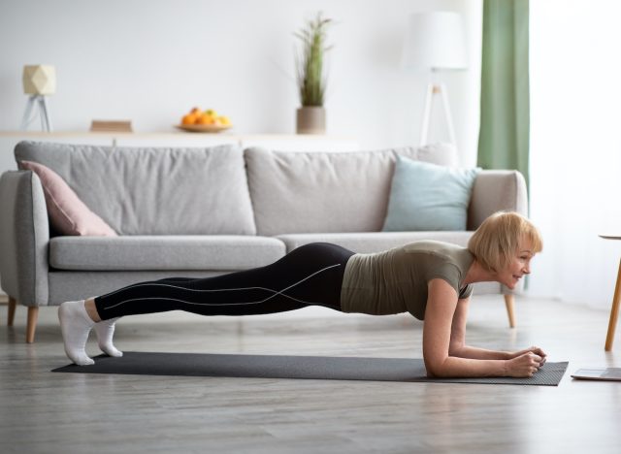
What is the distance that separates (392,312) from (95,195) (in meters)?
2.08

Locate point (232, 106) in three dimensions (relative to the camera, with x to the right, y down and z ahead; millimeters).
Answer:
(-520, -804, 6719)

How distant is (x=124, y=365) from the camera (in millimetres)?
3590

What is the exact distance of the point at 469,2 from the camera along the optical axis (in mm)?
6891

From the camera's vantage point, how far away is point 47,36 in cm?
642

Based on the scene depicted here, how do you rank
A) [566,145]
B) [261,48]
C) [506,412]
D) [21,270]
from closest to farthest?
[506,412] → [21,270] → [566,145] → [261,48]

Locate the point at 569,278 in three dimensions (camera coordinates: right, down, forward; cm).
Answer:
(146, 29, 570)

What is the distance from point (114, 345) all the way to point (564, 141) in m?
2.97

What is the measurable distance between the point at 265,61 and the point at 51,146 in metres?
2.22

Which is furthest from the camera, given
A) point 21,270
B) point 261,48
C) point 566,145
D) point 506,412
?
point 261,48

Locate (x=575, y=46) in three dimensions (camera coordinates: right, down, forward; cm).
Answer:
(148, -101, 562)

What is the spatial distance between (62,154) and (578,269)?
2.86 m

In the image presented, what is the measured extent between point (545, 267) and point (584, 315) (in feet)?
2.76

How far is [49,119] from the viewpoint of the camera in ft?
20.3

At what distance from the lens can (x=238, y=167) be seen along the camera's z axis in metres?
5.19

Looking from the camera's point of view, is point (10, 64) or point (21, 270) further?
point (10, 64)

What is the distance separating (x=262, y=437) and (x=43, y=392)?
3.05 ft

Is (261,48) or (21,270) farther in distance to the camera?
(261,48)

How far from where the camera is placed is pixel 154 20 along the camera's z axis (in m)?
6.58

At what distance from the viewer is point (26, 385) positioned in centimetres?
327

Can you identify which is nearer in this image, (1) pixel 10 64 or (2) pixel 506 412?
(2) pixel 506 412

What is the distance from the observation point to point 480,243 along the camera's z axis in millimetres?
3205

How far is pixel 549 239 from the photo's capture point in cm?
594
